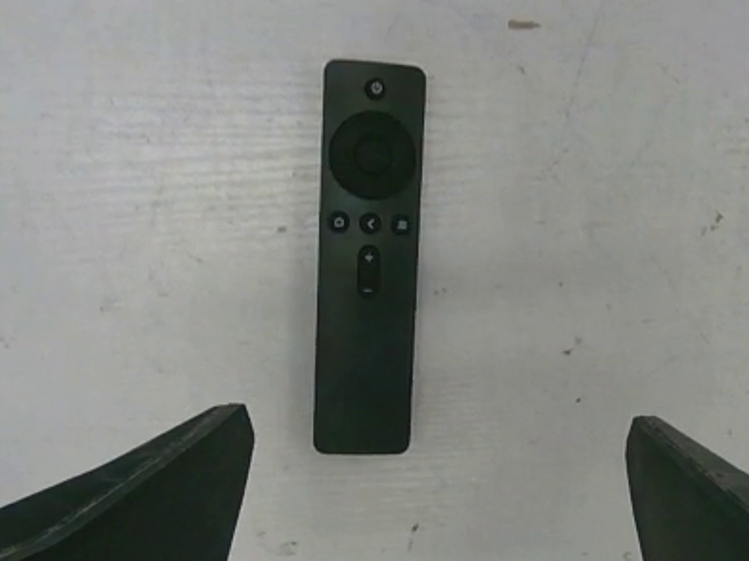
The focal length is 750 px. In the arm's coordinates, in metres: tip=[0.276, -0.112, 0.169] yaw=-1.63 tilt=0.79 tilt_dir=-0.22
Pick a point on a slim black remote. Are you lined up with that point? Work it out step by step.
Slim black remote: at (365, 281)
Going straight down, the gripper lands at: (392, 345)
Offset right in the image ≈ -0.011 m
Offset up in the image ≈ 0.025 m
Image right, in the arm's axes = (cos(yaw), sin(yaw)) = (cos(-1.63), sin(-1.63)) = (-0.059, -0.998)
Image up, in the arm's axes = (-sin(yaw), cos(yaw)) = (0.998, -0.059)
Move = offset right * image right + offset up * image up = -0.011 * (-0.059, -0.998) + 0.025 * (0.998, -0.059) = (0.026, 0.010) m
Goal = tip + move = (0.276, -0.112) + (0.026, 0.010) = (0.302, -0.102) m
Length of the move = sqrt(0.026^2 + 0.010^2) = 0.028 m
Lined up (within 0.02 m)? 0.028 >= 0.02, so no
